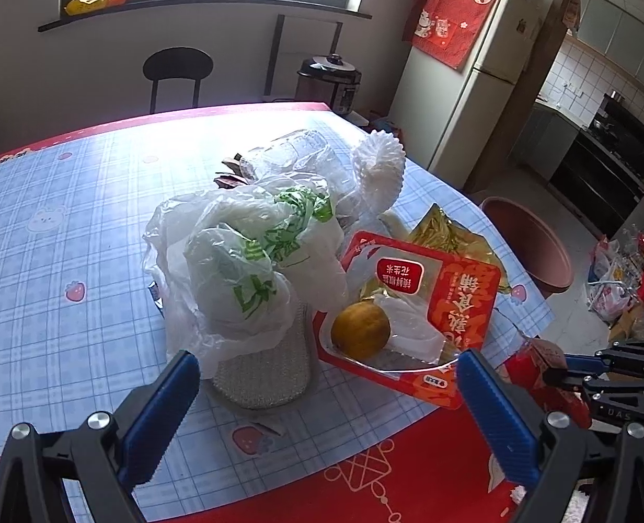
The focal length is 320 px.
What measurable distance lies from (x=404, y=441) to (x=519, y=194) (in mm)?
2812

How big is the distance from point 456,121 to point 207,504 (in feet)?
5.839

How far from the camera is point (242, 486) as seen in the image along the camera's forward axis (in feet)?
0.639

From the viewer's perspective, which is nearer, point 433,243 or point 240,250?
point 240,250

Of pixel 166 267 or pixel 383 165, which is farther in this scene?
pixel 383 165

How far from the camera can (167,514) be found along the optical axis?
0.163 m

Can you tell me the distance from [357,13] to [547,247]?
1485 mm

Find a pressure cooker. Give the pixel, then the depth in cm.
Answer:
(330, 81), 119.2 cm

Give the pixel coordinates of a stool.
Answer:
[178, 67]

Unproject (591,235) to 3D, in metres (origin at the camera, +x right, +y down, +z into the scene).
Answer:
(2.684, -0.272, 2.375)

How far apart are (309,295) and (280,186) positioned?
0.096 metres

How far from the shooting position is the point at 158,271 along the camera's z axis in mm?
201

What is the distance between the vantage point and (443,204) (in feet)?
1.523

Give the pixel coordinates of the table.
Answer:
[16, 222]

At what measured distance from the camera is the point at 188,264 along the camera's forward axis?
197mm

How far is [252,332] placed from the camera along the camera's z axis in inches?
8.06

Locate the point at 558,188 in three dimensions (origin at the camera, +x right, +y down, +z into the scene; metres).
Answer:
(2.447, -0.771, 2.623)

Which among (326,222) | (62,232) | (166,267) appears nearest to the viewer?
(166,267)

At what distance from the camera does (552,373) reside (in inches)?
9.38

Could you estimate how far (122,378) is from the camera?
0.226 metres

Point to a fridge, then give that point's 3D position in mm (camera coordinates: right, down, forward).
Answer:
[476,86], at (781, -896, 1333)
